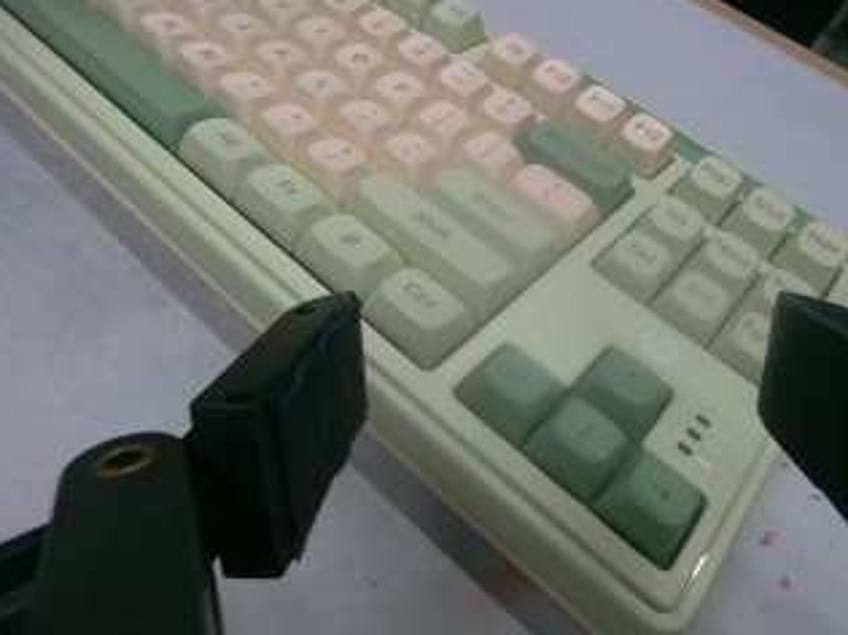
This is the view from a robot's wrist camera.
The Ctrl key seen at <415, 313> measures 2.2 centimetres across.
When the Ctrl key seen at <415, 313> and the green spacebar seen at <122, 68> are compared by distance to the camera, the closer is the Ctrl key.
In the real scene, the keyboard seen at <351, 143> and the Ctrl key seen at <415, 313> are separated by 6.6 centimetres, point to point.
